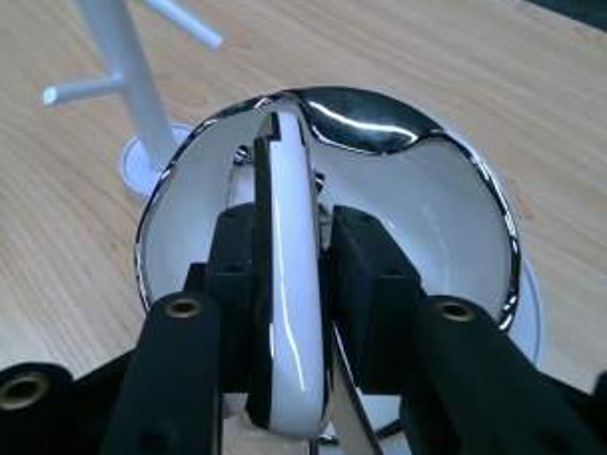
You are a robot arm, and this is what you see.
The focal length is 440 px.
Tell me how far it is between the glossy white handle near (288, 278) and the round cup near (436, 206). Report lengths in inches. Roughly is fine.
4
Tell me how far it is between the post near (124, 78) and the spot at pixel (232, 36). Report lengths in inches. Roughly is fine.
7
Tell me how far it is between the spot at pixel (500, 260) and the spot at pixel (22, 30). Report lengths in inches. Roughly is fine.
16
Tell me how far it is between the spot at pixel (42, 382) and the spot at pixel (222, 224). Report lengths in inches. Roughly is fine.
2
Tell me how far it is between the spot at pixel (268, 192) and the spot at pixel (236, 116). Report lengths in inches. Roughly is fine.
3
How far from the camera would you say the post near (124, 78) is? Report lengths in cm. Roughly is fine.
20
